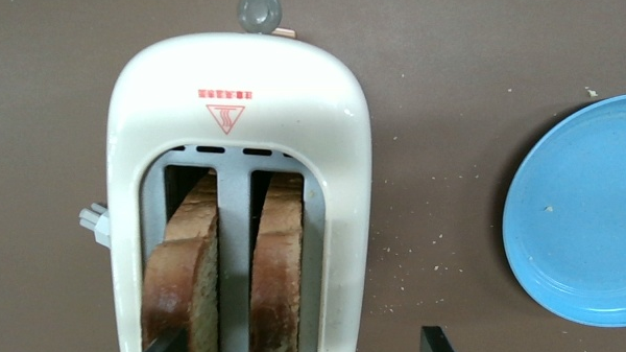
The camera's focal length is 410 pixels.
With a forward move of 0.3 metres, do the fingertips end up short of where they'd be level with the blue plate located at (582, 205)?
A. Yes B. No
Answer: B. No
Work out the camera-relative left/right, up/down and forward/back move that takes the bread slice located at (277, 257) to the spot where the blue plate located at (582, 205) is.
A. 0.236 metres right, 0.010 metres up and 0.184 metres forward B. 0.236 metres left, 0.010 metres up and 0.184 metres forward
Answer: A. 0.236 metres right, 0.010 metres up and 0.184 metres forward
